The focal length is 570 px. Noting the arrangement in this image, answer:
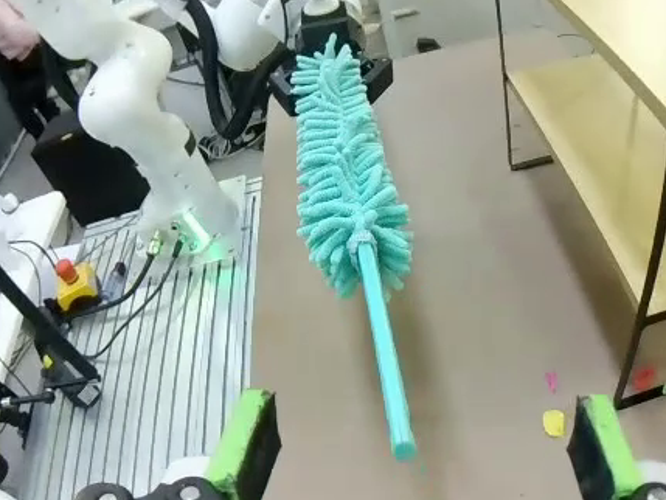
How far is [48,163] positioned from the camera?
1.867 meters

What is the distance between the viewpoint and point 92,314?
3.308ft

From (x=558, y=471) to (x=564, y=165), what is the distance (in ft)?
0.943

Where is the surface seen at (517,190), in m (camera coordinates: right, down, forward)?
(0.248, -0.080, 0.734)

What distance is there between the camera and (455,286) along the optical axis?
0.672 m

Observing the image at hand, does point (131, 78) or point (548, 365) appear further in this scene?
point (131, 78)

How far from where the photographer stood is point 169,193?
0.948 m

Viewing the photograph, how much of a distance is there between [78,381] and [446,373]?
2.002ft

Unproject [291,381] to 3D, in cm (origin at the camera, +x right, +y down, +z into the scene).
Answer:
(-5.2, 15.9, 67.8)

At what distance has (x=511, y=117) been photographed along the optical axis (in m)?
0.844

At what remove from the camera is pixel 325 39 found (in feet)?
1.948

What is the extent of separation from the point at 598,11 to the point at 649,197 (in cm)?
17.2

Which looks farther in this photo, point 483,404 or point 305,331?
point 305,331

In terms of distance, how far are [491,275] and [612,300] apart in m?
0.150

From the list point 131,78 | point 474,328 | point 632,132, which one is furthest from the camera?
point 131,78

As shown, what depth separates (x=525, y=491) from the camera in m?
0.473

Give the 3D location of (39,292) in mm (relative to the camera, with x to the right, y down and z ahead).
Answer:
(-618, 91, 1086)

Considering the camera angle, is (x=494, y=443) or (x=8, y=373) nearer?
(x=494, y=443)

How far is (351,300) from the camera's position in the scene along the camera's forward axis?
726 mm

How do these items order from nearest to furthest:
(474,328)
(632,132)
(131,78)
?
(632,132)
(474,328)
(131,78)

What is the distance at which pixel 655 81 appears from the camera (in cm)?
28.0

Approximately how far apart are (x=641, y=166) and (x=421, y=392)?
32.5 cm

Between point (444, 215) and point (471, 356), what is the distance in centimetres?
23.3
